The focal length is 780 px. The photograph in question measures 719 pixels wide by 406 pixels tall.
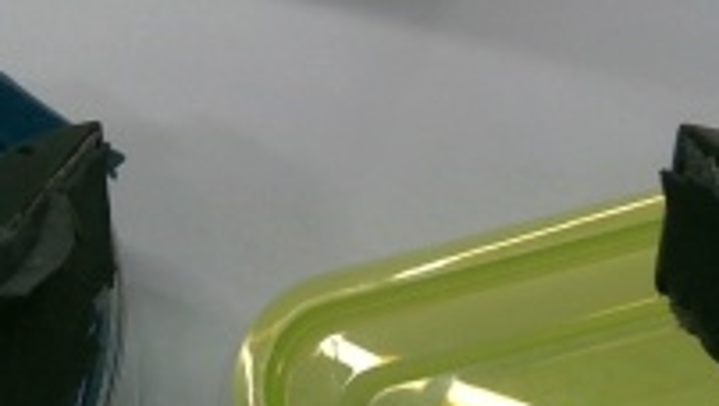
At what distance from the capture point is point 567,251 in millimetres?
224

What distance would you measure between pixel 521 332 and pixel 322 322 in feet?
0.18

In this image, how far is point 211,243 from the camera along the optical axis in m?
0.24

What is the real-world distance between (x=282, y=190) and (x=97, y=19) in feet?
0.36

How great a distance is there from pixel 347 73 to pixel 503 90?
52 mm

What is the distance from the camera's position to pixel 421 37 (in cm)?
26.6

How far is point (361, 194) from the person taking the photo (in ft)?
0.78

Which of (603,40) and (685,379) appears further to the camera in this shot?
(603,40)

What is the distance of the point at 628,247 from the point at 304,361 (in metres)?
0.10

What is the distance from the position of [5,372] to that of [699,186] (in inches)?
2.95

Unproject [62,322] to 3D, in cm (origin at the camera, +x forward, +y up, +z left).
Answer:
(8.0, -1.2, 3.1)

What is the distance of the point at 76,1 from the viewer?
29.2 centimetres

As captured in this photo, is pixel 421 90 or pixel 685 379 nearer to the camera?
pixel 685 379

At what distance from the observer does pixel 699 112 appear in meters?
0.24

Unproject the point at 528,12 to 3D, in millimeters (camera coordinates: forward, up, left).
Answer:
(266, 66, -58)

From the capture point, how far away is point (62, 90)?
10.65 inches

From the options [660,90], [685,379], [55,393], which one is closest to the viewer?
[55,393]

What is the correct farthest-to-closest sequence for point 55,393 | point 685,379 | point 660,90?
point 660,90 → point 685,379 → point 55,393

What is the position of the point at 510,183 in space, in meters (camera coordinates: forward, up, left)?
(0.236, 0.006, -0.045)

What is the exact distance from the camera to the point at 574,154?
23.8 cm

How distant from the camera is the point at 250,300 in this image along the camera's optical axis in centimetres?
22.6

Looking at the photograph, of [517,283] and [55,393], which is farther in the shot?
[517,283]

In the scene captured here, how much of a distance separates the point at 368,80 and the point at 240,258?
0.244 ft
